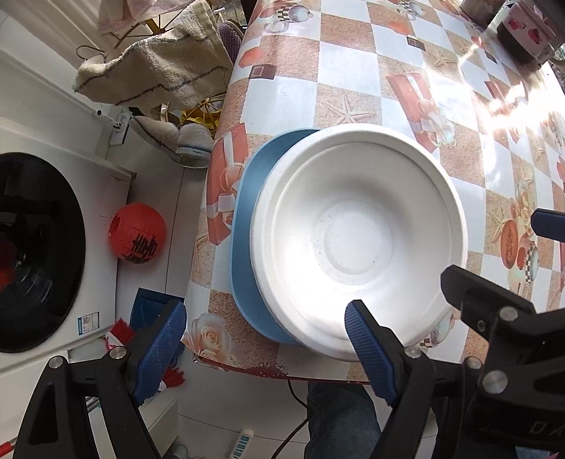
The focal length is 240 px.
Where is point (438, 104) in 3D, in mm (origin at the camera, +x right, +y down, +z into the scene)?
(167, -133, 191)

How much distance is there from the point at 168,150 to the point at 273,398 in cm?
88.3

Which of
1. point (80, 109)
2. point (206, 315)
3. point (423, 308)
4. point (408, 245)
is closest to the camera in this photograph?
point (423, 308)

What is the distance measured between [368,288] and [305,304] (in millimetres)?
49

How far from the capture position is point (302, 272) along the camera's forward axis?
0.466ft

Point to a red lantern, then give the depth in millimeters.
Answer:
(137, 233), 604 millimeters

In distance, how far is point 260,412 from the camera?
69.9 centimetres

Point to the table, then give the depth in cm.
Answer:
(348, 71), 19.7 cm

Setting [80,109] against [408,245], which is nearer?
[408,245]

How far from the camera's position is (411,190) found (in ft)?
0.470

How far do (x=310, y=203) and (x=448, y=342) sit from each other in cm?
19.2

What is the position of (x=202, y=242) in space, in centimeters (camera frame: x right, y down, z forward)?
(-6.7, 1.1, 19.6)

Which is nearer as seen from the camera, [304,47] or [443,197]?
[443,197]

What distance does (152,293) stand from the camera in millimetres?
734

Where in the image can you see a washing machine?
[16, 254]

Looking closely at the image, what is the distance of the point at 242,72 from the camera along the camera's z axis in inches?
7.94

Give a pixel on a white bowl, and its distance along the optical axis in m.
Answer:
(360, 242), 0.155 m

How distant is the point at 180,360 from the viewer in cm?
72.8

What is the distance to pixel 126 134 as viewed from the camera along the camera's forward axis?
31.45 inches

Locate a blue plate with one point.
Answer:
[247, 238]

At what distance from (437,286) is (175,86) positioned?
42.4 centimetres

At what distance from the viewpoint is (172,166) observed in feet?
2.531
